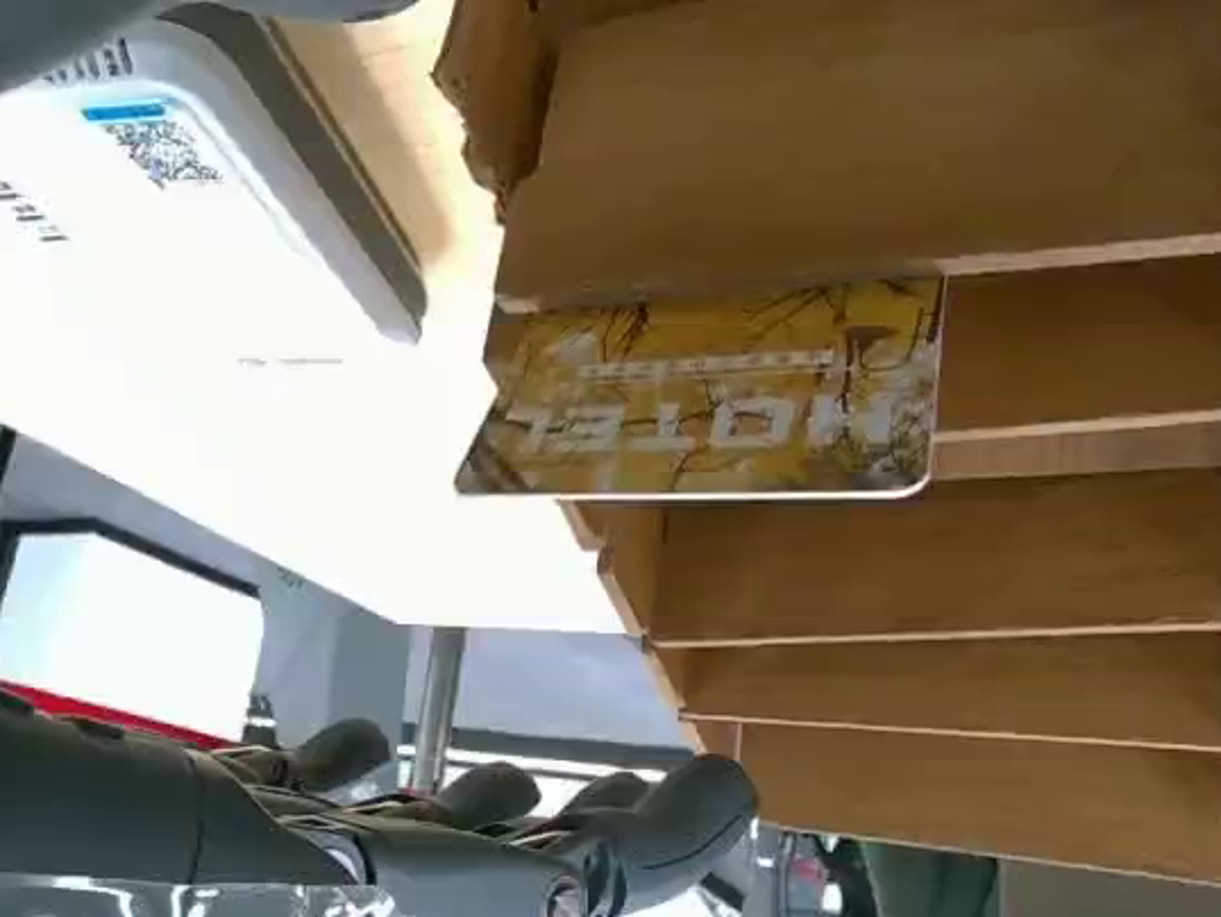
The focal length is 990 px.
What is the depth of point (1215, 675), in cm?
17.8
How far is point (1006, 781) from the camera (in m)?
0.214
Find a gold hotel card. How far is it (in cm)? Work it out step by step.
Pixel: (711, 391)
Edges: (496, 404), (936, 382)
Size in pixels = √((936 - 496)² + (404 - 382)²) = 441 px
Actual size ≈ 5.5 cm
Depth = focal length · actual size / size in pixels = 990 · 5.5 / 441 = 12.3 cm
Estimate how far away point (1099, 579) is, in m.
0.163
